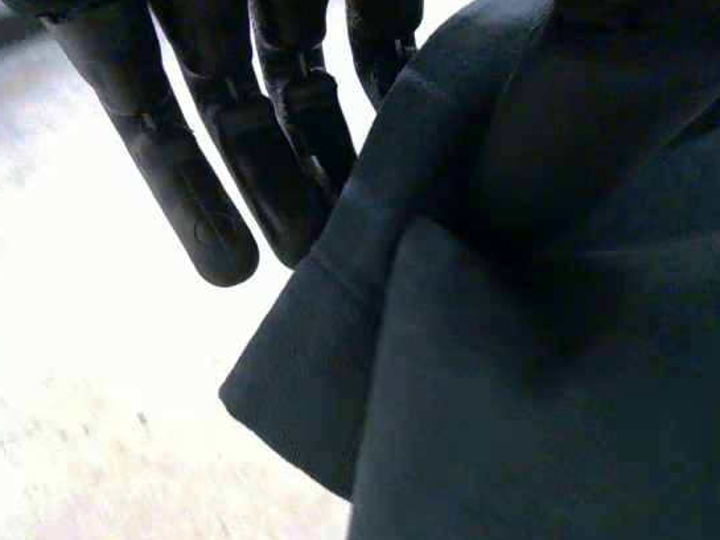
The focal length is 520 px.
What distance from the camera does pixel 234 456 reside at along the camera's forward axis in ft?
1.713

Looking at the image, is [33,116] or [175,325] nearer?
[175,325]

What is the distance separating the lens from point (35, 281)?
71.3 cm

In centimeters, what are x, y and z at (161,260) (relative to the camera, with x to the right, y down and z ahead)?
(-26.9, -1.3, 70.6)

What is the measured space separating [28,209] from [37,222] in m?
0.044

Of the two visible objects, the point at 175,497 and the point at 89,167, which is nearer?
the point at 175,497

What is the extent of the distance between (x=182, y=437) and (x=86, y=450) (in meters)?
0.106

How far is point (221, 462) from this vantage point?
0.520 meters

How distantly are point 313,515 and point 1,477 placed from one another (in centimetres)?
33.9

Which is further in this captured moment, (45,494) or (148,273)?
(148,273)

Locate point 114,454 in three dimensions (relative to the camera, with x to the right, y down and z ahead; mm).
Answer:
(-258, 194, 540)

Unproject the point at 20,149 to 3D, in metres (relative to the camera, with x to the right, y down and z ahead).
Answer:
(-0.602, -0.214, 0.920)

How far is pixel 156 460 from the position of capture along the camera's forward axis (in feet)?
1.739

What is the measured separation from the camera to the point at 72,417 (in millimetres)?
574

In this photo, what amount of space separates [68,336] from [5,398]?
0.308 ft

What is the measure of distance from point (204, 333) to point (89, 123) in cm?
56.2

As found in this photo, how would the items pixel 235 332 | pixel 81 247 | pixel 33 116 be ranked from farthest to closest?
1. pixel 33 116
2. pixel 81 247
3. pixel 235 332

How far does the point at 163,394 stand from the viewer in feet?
1.894

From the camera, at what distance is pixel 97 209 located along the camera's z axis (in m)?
0.791

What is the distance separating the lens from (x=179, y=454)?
0.531m

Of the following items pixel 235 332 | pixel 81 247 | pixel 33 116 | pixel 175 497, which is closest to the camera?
pixel 175 497

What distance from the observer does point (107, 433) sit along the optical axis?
0.557 m

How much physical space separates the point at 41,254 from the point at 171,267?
0.697 feet
